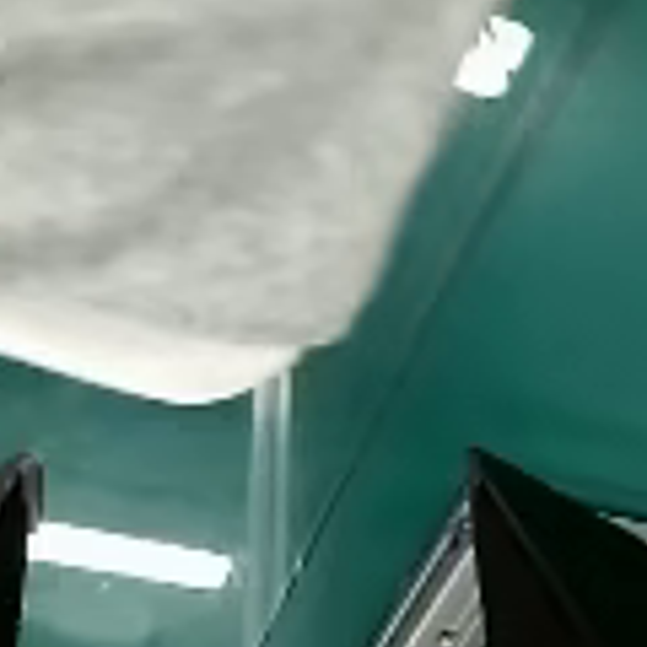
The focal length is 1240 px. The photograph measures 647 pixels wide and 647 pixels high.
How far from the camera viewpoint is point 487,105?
303mm

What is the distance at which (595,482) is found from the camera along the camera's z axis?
40.2 cm

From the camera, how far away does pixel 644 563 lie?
130mm

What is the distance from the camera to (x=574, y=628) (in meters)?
0.128

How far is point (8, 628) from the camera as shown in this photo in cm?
15.2

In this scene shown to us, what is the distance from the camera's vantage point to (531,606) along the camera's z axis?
0.477 ft
